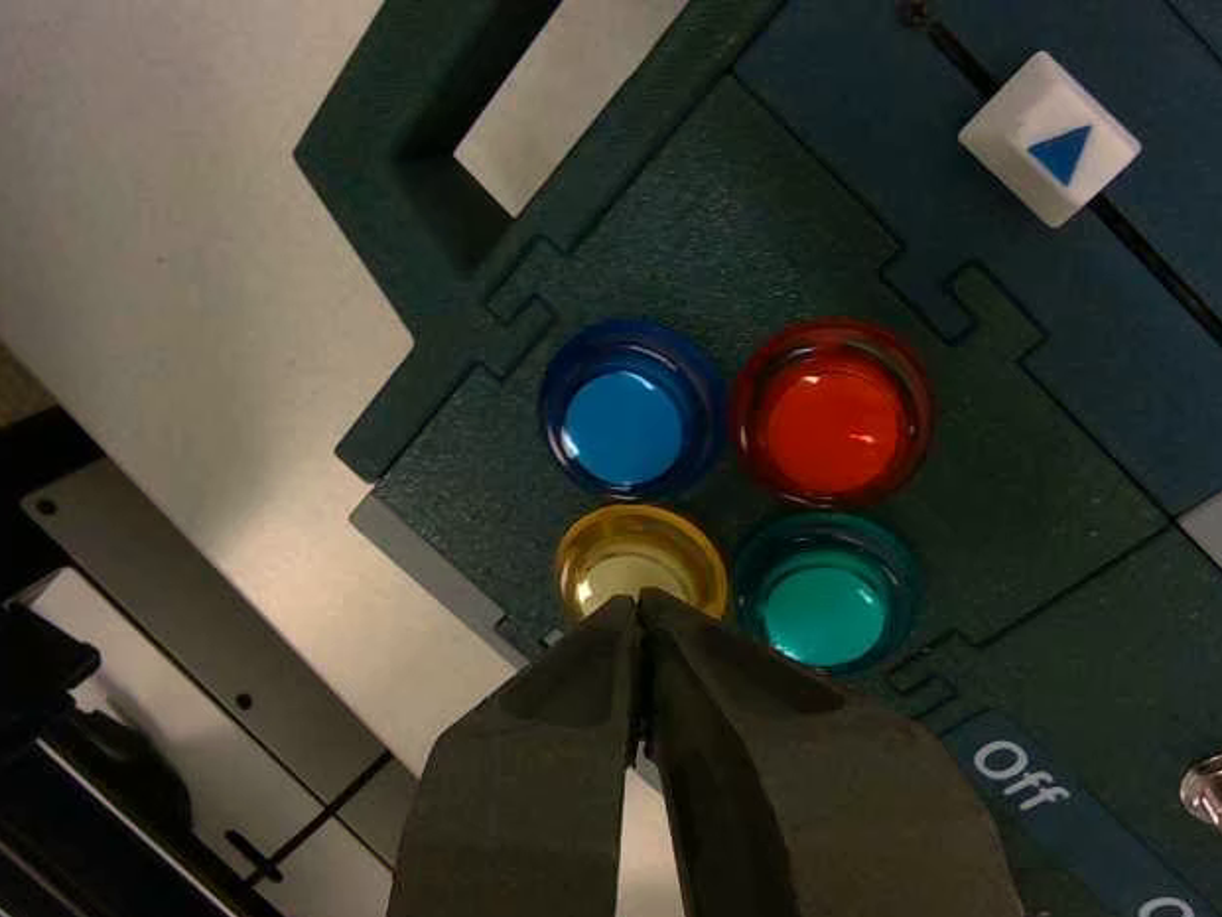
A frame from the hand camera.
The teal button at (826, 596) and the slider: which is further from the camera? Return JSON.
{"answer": "teal button"}
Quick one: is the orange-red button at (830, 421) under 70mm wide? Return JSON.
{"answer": true}
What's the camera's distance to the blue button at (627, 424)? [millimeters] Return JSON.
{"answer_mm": 142}
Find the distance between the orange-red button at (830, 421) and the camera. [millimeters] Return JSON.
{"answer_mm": 133}
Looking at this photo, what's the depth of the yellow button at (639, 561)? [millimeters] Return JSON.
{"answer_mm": 152}
